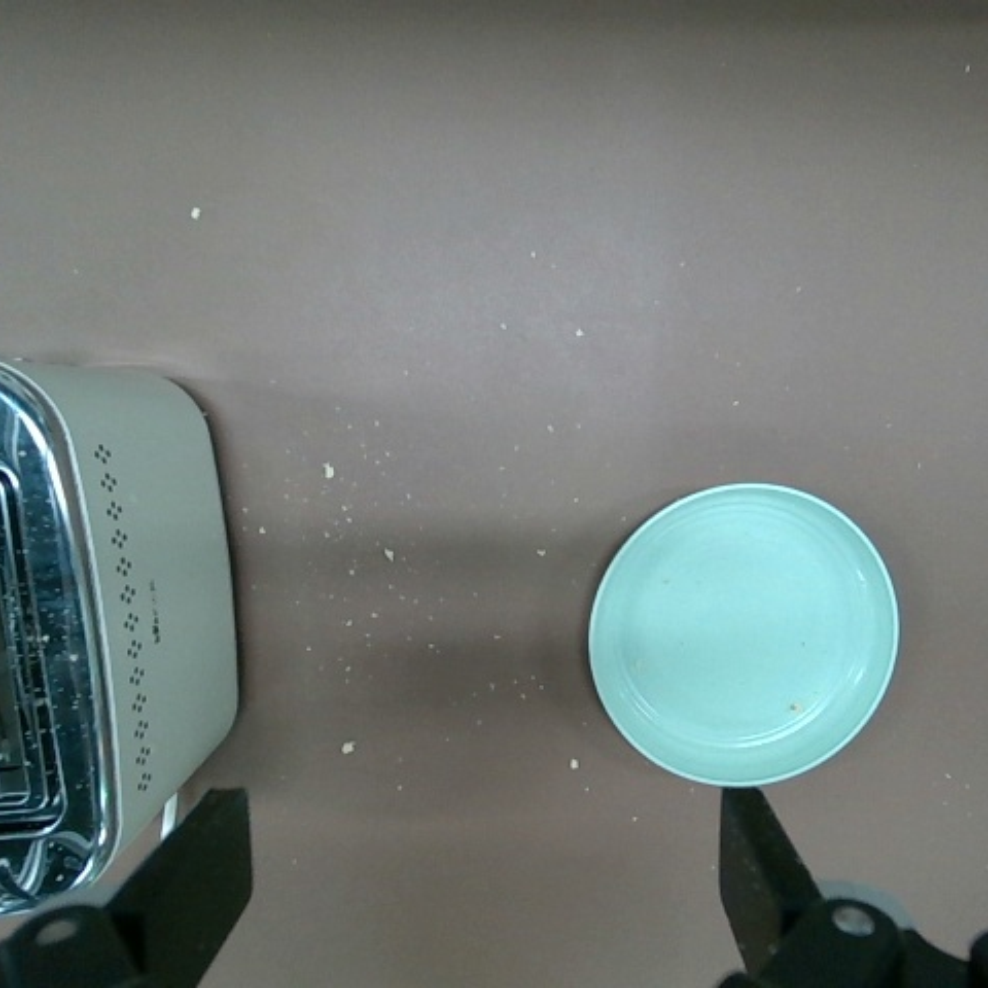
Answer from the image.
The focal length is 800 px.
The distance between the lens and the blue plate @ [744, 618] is 52.3 centimeters.
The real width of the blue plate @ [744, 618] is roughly 19.9 centimeters.
